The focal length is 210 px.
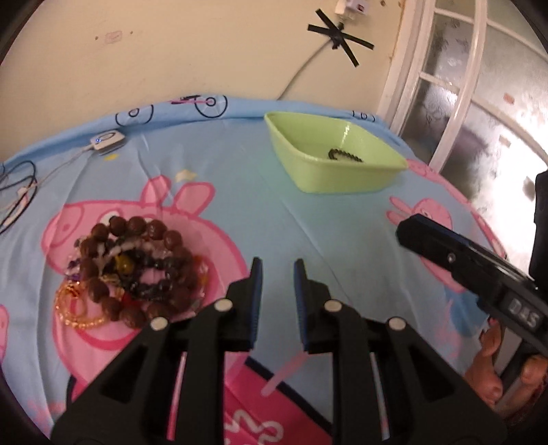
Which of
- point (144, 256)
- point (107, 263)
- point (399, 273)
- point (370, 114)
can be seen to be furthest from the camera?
point (370, 114)

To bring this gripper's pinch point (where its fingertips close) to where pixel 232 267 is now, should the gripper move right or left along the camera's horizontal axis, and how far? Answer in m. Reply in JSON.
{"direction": "left", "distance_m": 0.033}

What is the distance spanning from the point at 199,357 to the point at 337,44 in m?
0.61

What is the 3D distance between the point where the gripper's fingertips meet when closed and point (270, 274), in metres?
0.03

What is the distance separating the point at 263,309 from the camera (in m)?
0.13

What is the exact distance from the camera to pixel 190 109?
13.38 inches

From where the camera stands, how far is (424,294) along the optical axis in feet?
0.52

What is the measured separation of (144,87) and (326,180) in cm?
38.2

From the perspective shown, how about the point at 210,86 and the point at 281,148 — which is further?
the point at 210,86

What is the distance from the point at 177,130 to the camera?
1.053 ft

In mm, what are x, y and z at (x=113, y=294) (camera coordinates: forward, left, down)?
(106, 112, 53)

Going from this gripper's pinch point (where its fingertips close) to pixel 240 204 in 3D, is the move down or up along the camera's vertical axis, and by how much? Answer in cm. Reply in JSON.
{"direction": "up", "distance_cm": 4.8}

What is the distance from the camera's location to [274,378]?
99 mm

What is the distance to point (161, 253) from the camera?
0.464 feet

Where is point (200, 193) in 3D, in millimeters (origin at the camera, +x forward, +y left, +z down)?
(209, 79, -25)

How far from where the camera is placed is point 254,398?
88mm

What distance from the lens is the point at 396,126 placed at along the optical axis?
587 millimetres

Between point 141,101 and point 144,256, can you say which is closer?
point 144,256

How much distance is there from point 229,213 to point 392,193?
0.23 m

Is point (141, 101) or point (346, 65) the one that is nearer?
point (141, 101)

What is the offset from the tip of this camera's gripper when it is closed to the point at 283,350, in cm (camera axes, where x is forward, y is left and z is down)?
(-1.7, -0.4, 4.9)

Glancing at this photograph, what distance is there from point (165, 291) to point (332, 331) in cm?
10.0

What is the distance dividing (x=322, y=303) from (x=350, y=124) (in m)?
0.34

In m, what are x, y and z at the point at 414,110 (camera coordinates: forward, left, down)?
(0.516, -0.449, -0.349)

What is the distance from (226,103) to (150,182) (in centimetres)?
25.5

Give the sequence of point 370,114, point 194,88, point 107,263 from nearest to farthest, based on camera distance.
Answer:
1. point 107,263
2. point 194,88
3. point 370,114

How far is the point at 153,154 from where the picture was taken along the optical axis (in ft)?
0.84
